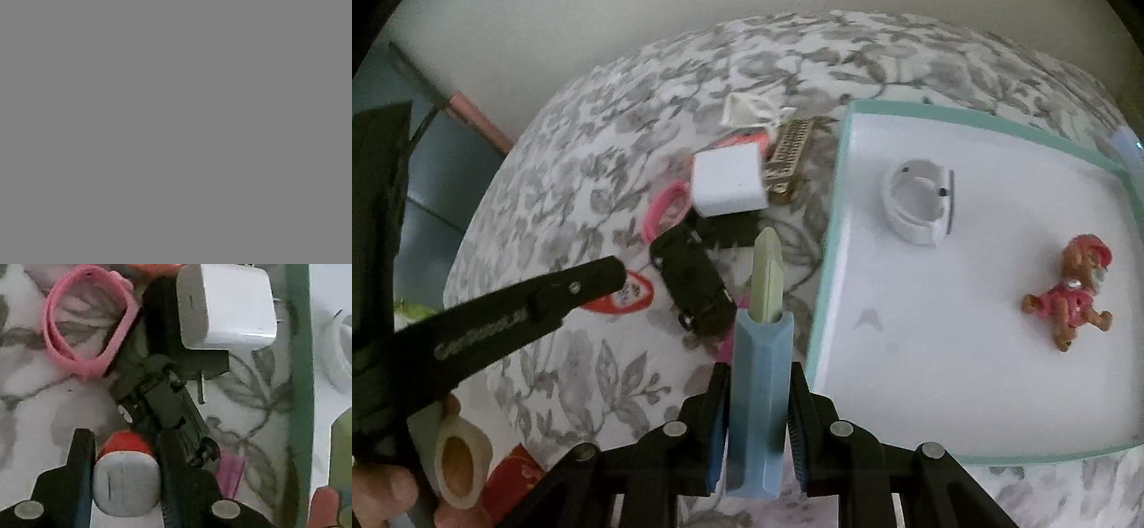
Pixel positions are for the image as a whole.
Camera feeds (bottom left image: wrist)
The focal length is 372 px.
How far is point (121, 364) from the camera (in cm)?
20.3
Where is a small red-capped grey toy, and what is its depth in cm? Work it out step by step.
Position in the image: (126, 479)
Opposite edges: (93, 473), (160, 473)
Size in pixels = 160 - 93 = 67 px
True size: about 1.9 cm
Distance from the camera = focal length * true size / size in pixels = 372 * 1.9 / 67 = 10.5 cm
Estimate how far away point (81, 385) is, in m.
0.196
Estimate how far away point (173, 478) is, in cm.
9.5
